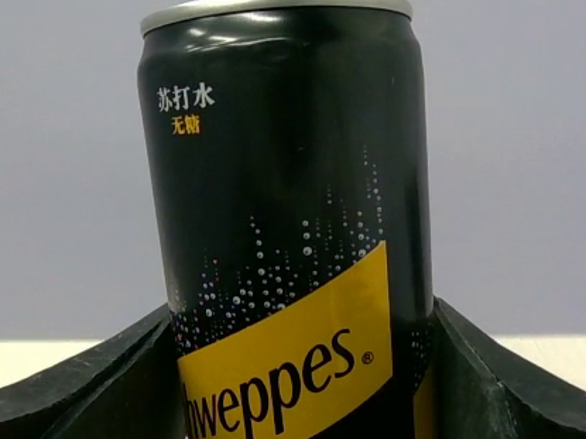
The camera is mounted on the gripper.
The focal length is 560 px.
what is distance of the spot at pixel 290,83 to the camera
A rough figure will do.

About 9 cm

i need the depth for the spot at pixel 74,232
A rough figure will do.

About 32 cm

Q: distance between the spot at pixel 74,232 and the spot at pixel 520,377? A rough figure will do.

About 29 cm

